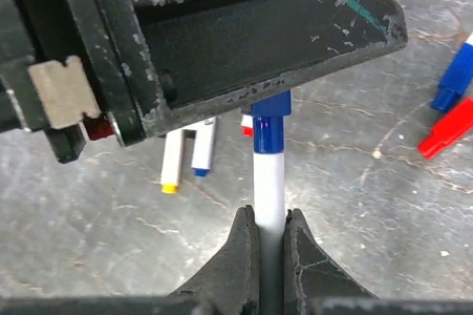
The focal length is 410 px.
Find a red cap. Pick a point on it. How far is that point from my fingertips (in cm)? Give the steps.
Where the fingertips would meet: pixel (274, 222), depth ~ 14.9 cm
Red cap: pixel (467, 113), depth ~ 19.2 cm
Forward = object depth - fingertip depth = 19.2 - 14.9 = 4.3 cm
Right of the fingertips ~ 9.0 cm
Down from the fingertips ~ -4.6 cm
Total distance = sqrt(forward**2 + right**2 + down**2) = sqrt(4.3**2 + 9.0**2 + (-4.6)**2) = 11.0 cm
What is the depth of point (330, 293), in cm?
7.6
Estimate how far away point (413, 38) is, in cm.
21.2
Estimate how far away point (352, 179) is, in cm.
21.9
